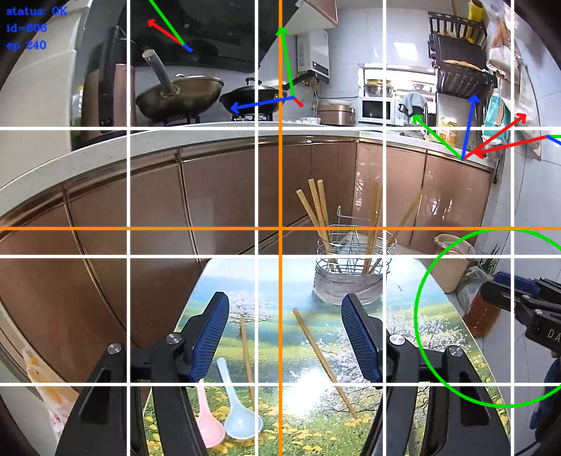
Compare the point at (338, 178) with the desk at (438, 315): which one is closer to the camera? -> The desk at (438, 315).
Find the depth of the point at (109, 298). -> 332 mm.
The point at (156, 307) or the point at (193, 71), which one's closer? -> The point at (156, 307).
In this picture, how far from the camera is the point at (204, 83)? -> 506 mm.
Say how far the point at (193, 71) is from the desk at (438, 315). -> 1327 mm.
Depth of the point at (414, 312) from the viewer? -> 370 mm.
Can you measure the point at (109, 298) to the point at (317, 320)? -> 431 mm.
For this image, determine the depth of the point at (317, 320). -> 377 mm.
